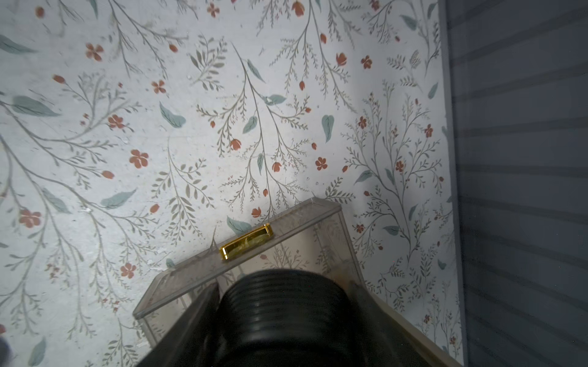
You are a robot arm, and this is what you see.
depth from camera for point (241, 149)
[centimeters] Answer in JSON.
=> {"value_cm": 22.9}
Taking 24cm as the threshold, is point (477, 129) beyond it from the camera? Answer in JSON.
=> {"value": true}
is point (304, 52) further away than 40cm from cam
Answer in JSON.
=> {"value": false}
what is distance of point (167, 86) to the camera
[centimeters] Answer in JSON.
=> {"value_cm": 20.1}
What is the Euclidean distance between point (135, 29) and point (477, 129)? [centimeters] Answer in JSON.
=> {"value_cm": 49.0}
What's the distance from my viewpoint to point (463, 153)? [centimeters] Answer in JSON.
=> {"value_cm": 37.3}
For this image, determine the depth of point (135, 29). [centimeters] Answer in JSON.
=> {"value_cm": 18.8}
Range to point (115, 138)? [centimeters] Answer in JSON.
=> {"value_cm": 19.1}
